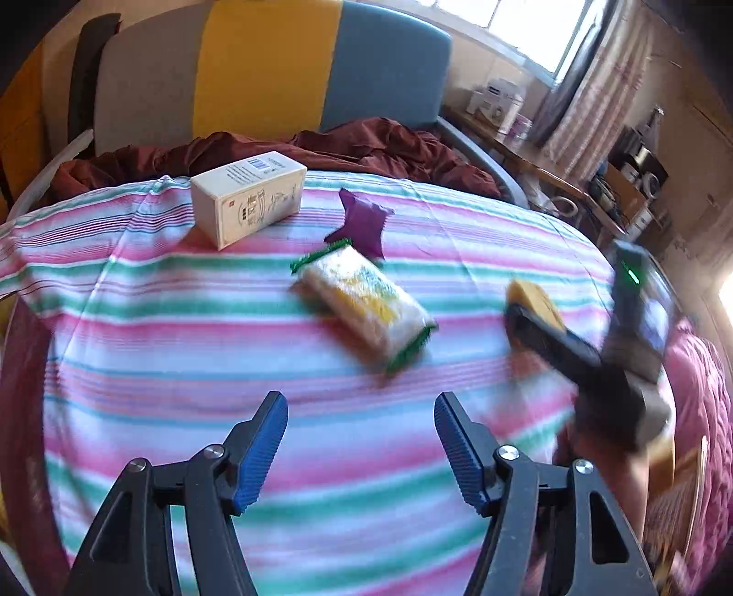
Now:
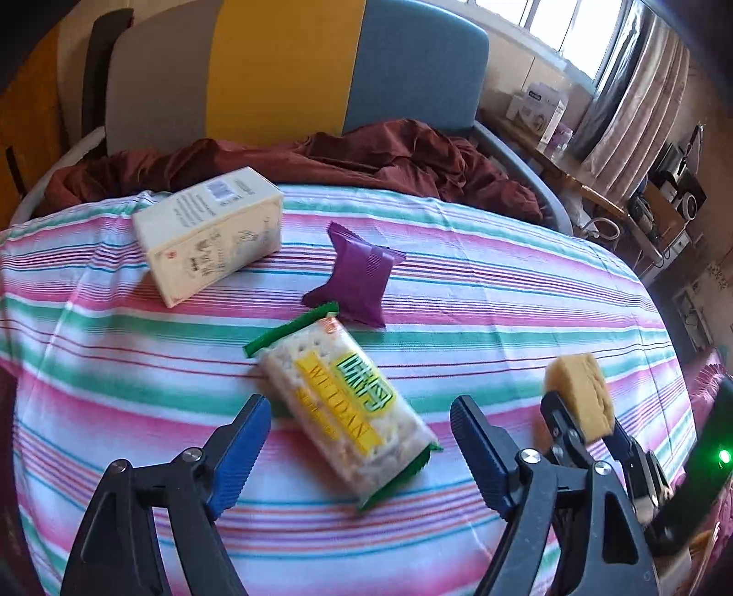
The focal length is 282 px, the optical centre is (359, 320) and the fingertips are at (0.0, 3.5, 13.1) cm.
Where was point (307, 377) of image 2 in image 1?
[340, 280]
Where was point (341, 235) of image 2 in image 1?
[350, 196]
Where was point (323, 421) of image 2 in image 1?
[355, 304]
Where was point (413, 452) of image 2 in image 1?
[419, 325]
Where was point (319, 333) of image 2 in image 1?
[343, 255]
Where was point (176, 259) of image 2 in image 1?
[233, 208]
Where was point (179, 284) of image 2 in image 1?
[231, 229]
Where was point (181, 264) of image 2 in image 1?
[236, 212]
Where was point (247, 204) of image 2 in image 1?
[283, 173]
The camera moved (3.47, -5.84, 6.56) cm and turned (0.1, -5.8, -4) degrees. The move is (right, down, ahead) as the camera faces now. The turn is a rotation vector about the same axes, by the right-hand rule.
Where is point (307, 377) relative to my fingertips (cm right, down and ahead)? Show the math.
Match in image 1: (340, 280)
Lens distortion: small
With the camera's turn undone = (340, 280) rotated by (-0.1, 5.8, 4) degrees = (371, 280)
Parallax in y = 280 − 377 = -97 px
Pixels from centre = 280 − 320 = -40 px
Depth = (focal length × move down − pixels from centre × move ahead) ÷ parallax = (282 × (-5.84) − (-40) × 6.56) ÷ (-97) = (-1646.88 − (-262.4)) ÷ (-97) = -1384.48 ÷ (-97) = 14.3 cm
Right of the camera = (x − centre x) × depth ÷ focal length = (307 − 359) × 14.3 ÷ 282 = -2.6 cm
Down from the camera = (y − centre y) × depth ÷ focal length = (377 − 320) × 14.3 ÷ 282 = 2.9 cm
From the fingertips = (right, down, depth) − fingertips = (-2.6, 2.9, 14.3) − (0.0, 3.5, 13.1) = (-2.6, -0.6, 1.2) cm
Between the fingers? maybe
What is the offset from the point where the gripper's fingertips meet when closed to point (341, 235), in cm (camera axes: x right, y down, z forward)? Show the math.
Match in image 1: (350, 196)
Lens distortion: small
With the camera's turn undone = (350, 196) rotated by (-0.1, 5.8, 4) degrees = (387, 197)
Parallax in x = 387 − 341 = 46 px
Pixels from centre = 387 − 359 = 28 px
Depth = (focal length × move right − pixels from centre × move ahead) ÷ parallax = (282 × 3.47 − 28 × 6.56) ÷ 46 = (978.54 − 183.68) ÷ 46 = 794.86 ÷ 46 = 17.3 cm
Right of the camera = (x − centre x) × depth ÷ focal length = (341 − 359) × 17.3 ÷ 282 = -1.1 cm
Down from the camera = (y − centre y) × depth ÷ focal length = (235 − 320) × 17.3 ÷ 282 = -5.2 cm
From the fingertips = (right, down, depth) − fingertips = (-1.1, -5.2, 17.3) − (0.0, 3.5, 13.1) = (-1.1, -8.7, 4.2) cm
Between the fingers? no
